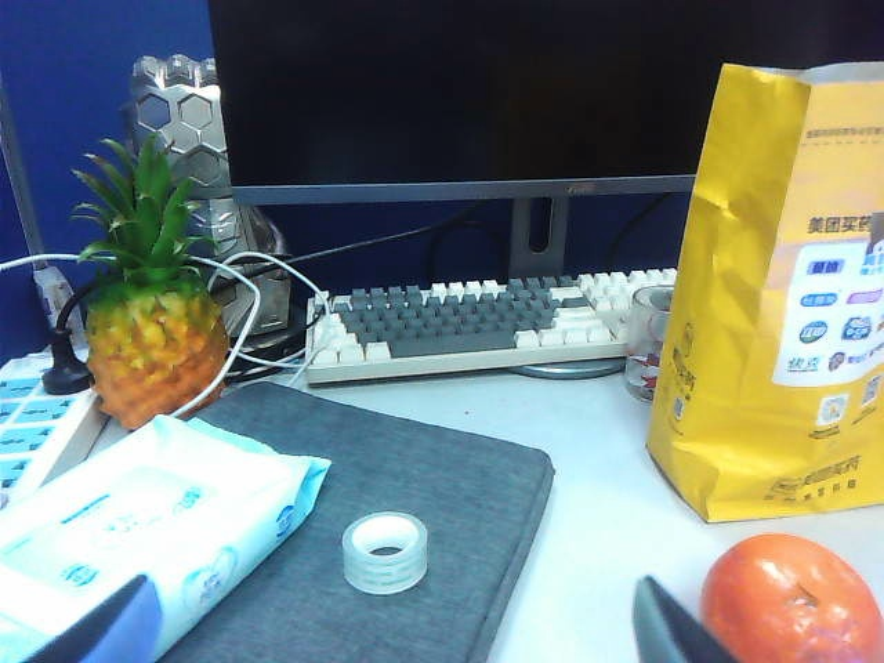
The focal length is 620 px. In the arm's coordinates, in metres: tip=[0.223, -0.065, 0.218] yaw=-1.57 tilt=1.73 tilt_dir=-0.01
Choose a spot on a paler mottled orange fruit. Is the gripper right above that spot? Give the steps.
Paler mottled orange fruit: at (790, 596)
Spot straight below the gripper: below the image
Gap right in the image ≈ 0.147 m
Gap up in the image ≈ 0.140 m
Image right, in the arm's axes = (cos(yaw), sin(yaw)) = (cos(-1.57), sin(-1.57)) = (0.001, -1.000)
Image up, in the arm's axes = (-sin(yaw), cos(yaw)) = (1.000, 0.001)
Move = gap right * image right + gap up * image up = 0.147 * (0.001, -1.000) + 0.140 * (1.000, 0.001) = (0.140, -0.147) m
New position = tip + move = (0.223, -0.065) + (0.140, -0.147) = (0.363, -0.212) m
Length of the move = sqrt(0.140^2 + (-0.147)^2) = 0.203 m
Lined up (within 0.02 m)? 0.203 >= 0.02, so no
